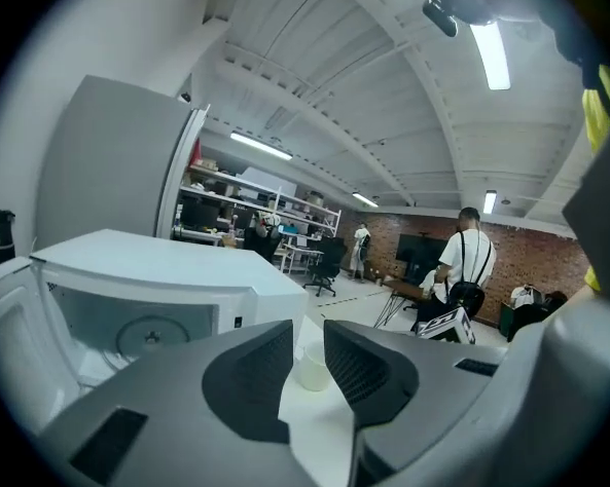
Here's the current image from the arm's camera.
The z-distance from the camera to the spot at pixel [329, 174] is 421.3 centimeters.
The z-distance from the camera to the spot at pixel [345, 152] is 291.6 centimeters.
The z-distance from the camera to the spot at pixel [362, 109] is 165.0 centimeters.
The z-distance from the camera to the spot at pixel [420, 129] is 160.0 centimeters.
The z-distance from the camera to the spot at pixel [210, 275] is 22.6 centimeters.
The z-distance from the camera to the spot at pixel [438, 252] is 327.4 centimeters.
